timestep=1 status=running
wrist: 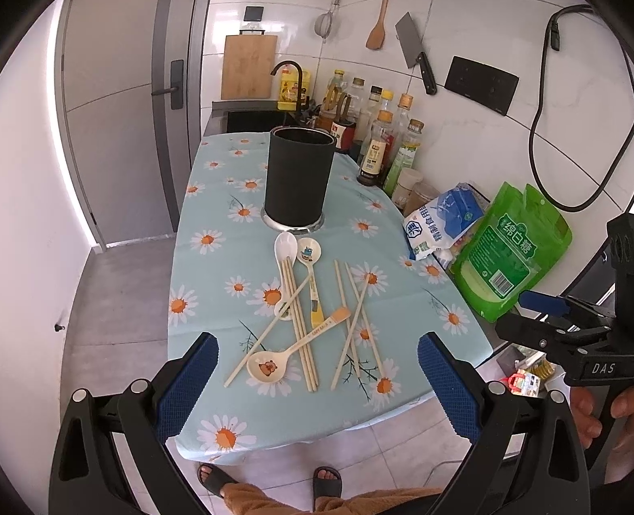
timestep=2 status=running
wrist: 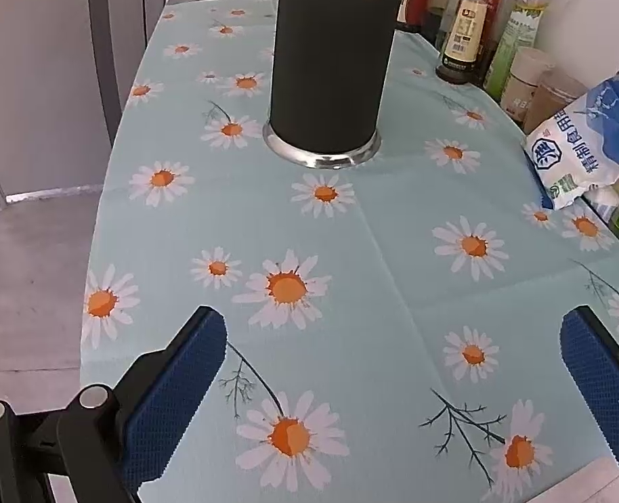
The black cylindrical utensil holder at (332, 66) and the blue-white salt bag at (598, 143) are 11.1 inches apart.
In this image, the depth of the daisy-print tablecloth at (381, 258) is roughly 12.4 inches.
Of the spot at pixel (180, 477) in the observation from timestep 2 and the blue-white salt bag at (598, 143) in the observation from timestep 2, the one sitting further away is the blue-white salt bag at (598, 143) in the observation from timestep 2.
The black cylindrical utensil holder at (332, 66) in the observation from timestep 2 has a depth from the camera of 12.5 inches.
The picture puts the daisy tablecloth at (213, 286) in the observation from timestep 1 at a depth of 13.2 inches.
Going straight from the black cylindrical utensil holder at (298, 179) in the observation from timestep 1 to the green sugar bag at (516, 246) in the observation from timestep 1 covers 14.7 inches.
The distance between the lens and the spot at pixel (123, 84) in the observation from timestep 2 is 51.5 inches.
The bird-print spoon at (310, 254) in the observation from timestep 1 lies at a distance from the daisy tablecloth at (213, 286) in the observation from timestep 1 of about 6.3 inches.
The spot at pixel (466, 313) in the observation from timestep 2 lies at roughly 11.2 inches from the camera.
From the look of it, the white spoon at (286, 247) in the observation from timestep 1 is 15.2 inches from the camera.
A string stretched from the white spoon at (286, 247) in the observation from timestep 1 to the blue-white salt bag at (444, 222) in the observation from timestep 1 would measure 11.9 inches.
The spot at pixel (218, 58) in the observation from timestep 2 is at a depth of 21.1 inches.
